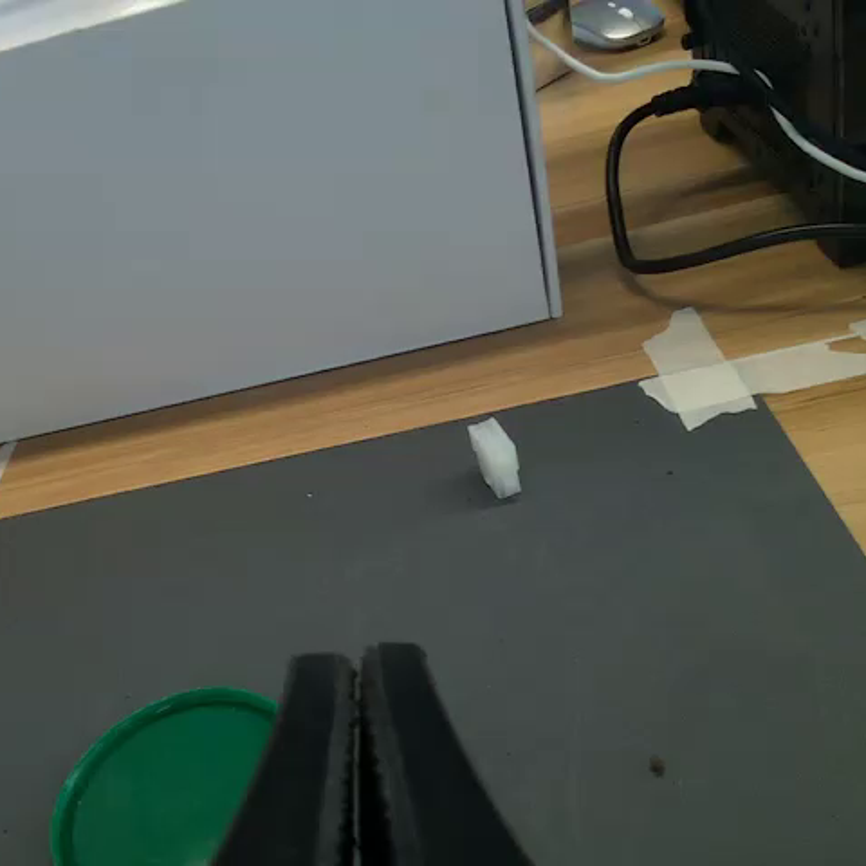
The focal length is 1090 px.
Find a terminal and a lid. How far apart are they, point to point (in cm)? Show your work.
Terminal: at (497, 457), depth ≈ 44.4 cm
Lid: at (152, 783), depth ≈ 37.5 cm
Offset in the image plane ≈ 17.0 cm
Depth offset = 44.4 - 37.5 = 6.9 cm
Total distance = √(offset in the image plane² + depth offset²) = √(17.0² + 6.9²) = 18.3 cm
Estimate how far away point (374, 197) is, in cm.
52.6
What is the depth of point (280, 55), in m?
0.486
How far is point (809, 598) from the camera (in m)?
0.369
